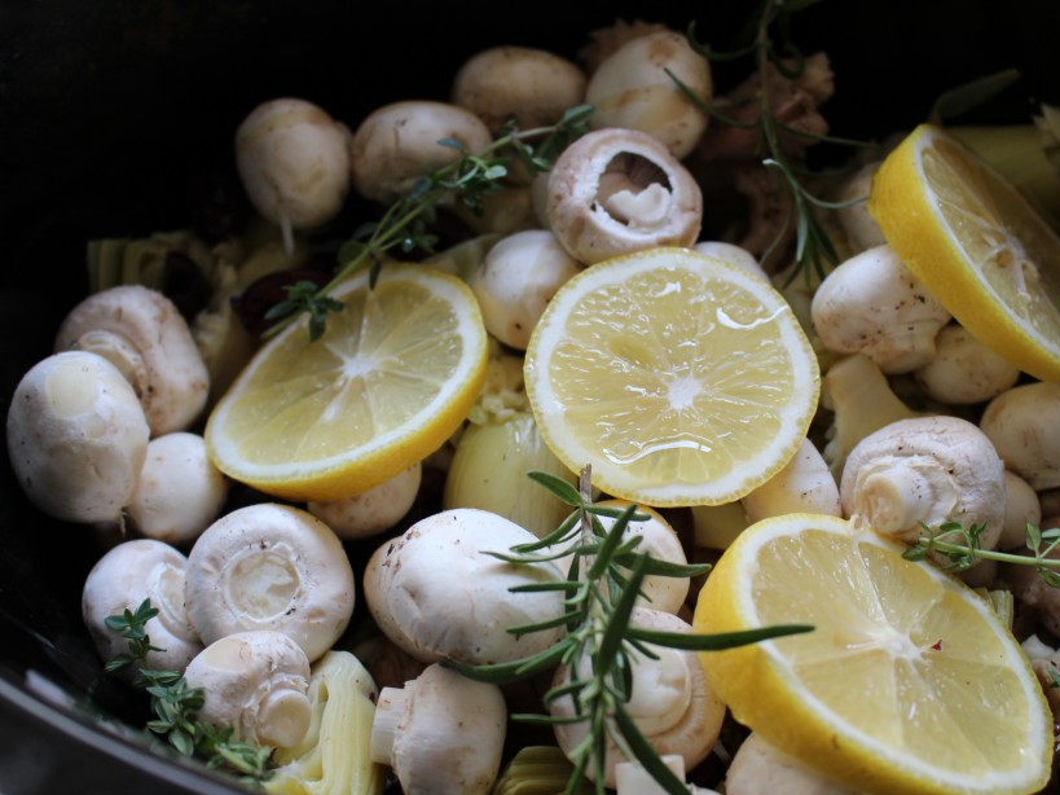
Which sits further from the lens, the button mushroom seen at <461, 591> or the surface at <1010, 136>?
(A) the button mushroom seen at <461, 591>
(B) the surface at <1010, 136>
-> B
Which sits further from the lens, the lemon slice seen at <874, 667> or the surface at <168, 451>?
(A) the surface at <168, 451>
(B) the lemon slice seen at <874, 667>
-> A
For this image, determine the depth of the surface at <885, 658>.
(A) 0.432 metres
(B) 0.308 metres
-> B
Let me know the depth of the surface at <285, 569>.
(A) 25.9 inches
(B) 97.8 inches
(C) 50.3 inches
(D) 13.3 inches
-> D
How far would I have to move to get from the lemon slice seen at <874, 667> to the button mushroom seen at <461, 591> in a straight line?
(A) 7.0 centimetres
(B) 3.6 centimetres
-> A
